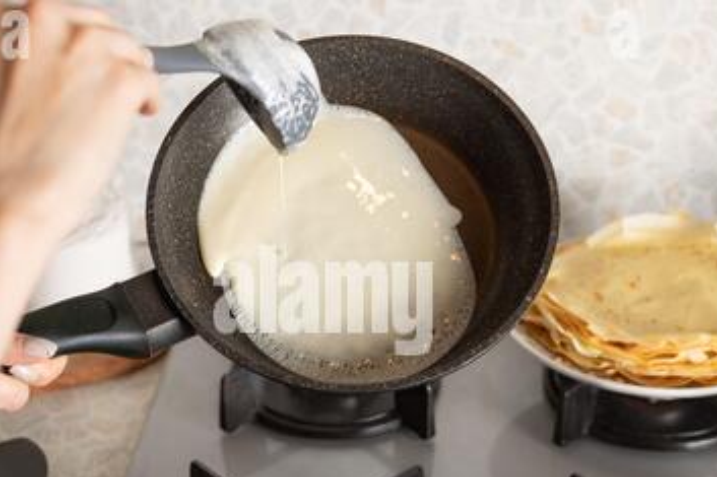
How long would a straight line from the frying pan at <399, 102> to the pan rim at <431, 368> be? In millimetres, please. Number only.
192
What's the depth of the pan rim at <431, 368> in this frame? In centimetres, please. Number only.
121
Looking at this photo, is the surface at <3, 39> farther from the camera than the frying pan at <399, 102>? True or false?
false
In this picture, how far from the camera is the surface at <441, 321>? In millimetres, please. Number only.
1269
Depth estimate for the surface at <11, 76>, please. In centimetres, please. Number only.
94
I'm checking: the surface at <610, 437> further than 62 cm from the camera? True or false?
true
